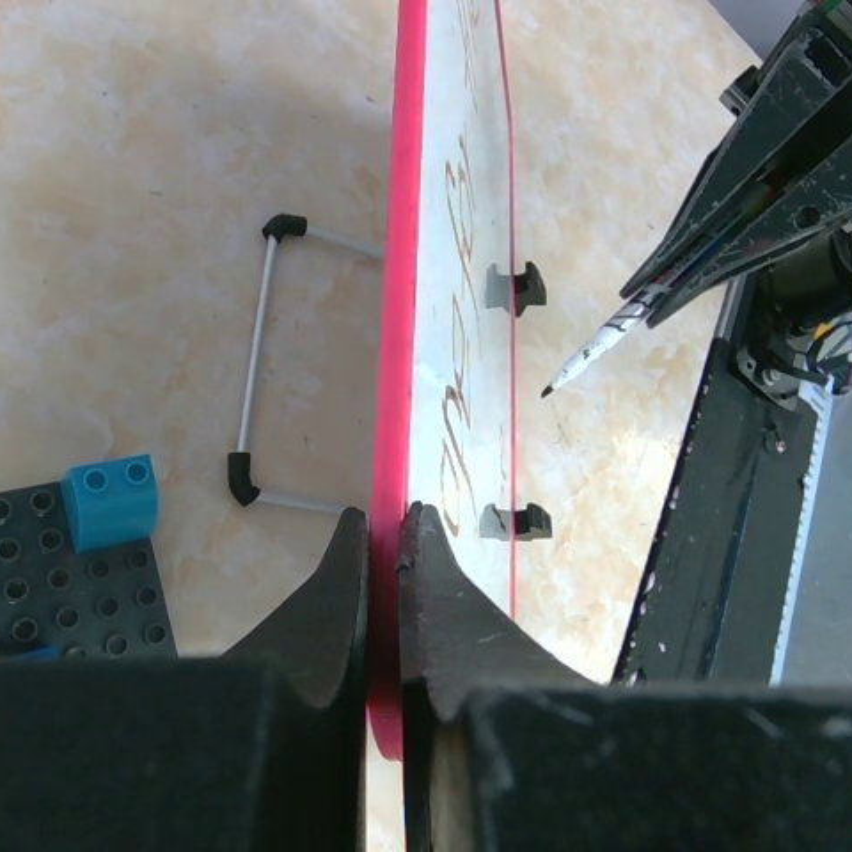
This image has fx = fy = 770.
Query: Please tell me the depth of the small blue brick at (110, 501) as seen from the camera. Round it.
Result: 12 inches
